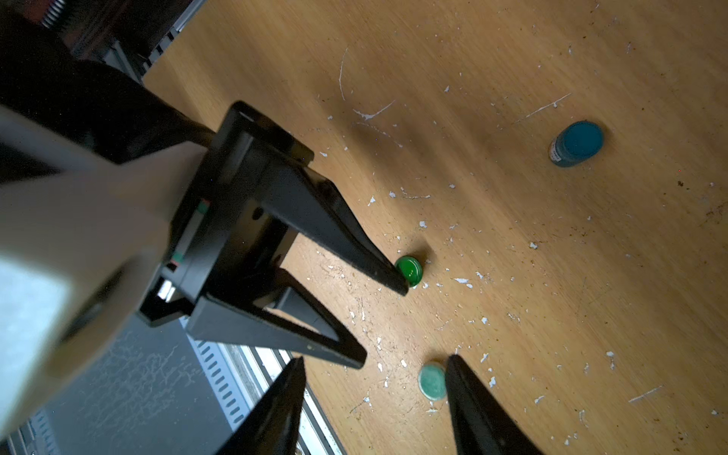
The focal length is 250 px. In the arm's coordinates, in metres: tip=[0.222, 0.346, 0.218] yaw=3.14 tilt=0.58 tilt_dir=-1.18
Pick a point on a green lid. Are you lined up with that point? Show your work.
Green lid: at (408, 264)
Spot straight below the gripper: (413, 284)
Offset right in the image: about -0.004 m
Offset up in the image: about 0.024 m
Image right, in the arm's axes = (cos(yaw), sin(yaw)) = (cos(3.14), sin(3.14)) = (-1.000, 0.002)
Image up, in the arm's axes = (-sin(yaw), cos(yaw)) = (-0.002, -1.000)
Move = offset right * image right + offset up * image up = -0.004 * (-1.000, 0.002) + 0.024 * (-0.002, -1.000) = (0.004, -0.024) m
New position = tip + move = (0.222, 0.346) + (0.004, -0.024) = (0.226, 0.322) m
Length of the move = sqrt(0.004^2 + (-0.024)^2) = 0.024 m
Lined up (within 0.02 m)? 0.024 >= 0.02, so no
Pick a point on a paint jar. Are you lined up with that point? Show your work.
Paint jar: at (577, 144)
Spot straight below the gripper: (413, 284)
Offset right in the image: about 0.152 m
Offset up in the image: about 0.130 m
Image right, in the arm's axes = (cos(yaw), sin(yaw)) = (cos(3.14), sin(3.14)) = (-1.000, 0.002)
Image up, in the arm's axes = (-sin(yaw), cos(yaw)) = (-0.002, -1.000)
Move = offset right * image right + offset up * image up = 0.152 * (-1.000, 0.002) + 0.130 * (-0.002, -1.000) = (-0.152, -0.130) m
New position = tip + move = (0.222, 0.346) + (-0.152, -0.130) = (0.070, 0.216) m
Length of the move = sqrt((-0.152)^2 + (-0.130)^2) = 0.200 m
Lined up (within 0.02 m)? 0.200 >= 0.02, so no
